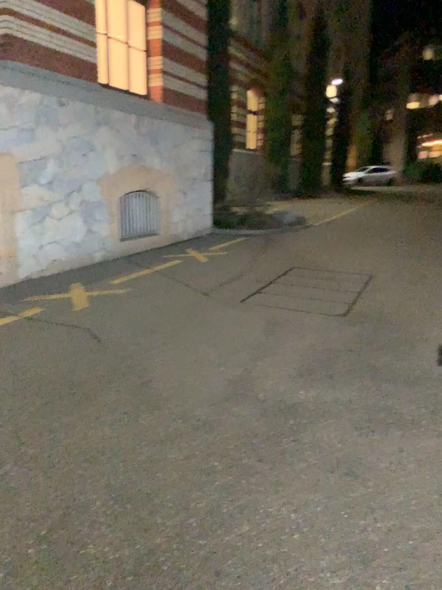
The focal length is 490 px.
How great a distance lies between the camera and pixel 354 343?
416 centimetres

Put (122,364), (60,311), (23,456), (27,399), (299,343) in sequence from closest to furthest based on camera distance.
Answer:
(23,456), (27,399), (122,364), (299,343), (60,311)

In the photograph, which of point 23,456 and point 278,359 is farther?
point 278,359

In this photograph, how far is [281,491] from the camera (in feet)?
7.62

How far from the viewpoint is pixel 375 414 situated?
304 centimetres

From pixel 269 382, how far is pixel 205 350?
714 millimetres

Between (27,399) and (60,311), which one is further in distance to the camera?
(60,311)

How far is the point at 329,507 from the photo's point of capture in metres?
2.22

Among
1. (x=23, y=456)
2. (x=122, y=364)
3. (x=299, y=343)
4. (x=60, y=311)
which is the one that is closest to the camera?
(x=23, y=456)

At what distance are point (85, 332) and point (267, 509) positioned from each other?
2.58m

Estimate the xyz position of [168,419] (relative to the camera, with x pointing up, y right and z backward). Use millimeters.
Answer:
(-789, -314, -2945)

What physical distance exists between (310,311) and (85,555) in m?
3.35

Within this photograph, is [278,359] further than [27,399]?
Yes

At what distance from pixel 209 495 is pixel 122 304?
2923 mm

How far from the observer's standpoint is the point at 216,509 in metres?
2.19

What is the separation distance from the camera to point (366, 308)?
16.0 feet

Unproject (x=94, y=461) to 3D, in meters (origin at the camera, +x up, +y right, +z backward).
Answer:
(-0.89, -0.65, -2.53)

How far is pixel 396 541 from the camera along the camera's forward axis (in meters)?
2.03

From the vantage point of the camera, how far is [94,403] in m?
3.12

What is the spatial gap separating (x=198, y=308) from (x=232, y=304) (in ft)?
1.22

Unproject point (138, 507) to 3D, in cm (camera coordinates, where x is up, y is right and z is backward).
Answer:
(-98, -37, -220)

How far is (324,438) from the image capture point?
2.78m

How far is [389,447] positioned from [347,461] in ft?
0.95
